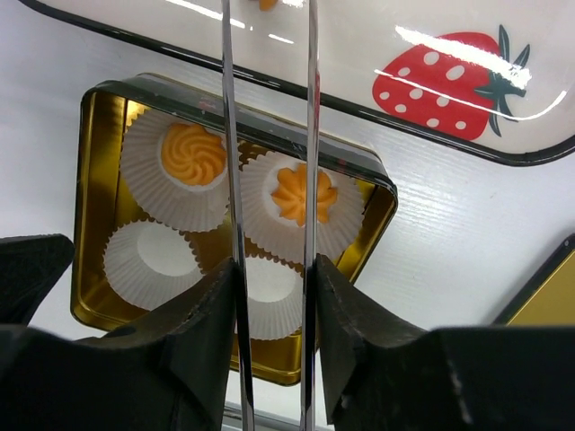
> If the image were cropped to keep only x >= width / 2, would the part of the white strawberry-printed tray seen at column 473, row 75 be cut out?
no
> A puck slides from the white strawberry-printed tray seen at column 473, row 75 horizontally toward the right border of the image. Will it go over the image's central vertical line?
no
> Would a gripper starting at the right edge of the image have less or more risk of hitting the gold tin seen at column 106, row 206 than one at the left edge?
less
